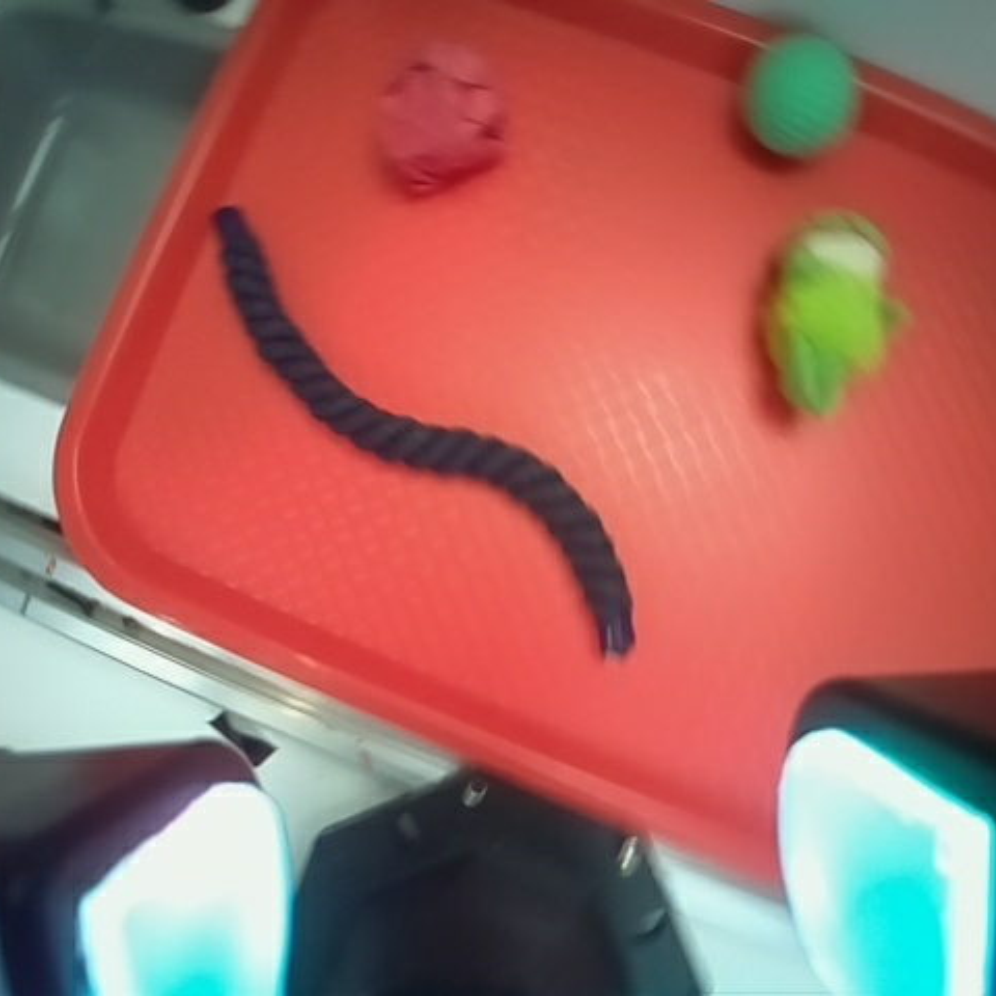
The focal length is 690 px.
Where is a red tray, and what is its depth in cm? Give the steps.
Position in the image: (559, 306)
Edge pixels: (491, 766), (763, 155)
Apparent size = √((763 - 491)² + (766 - 155)²) = 669 px
Actual size ≈ 25.5 cm
Distance = focal length × actual size / apparent size = 690 × 25.5 / 669 = 26.3 cm
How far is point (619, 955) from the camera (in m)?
0.220
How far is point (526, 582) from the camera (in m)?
0.258
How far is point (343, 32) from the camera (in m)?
0.270
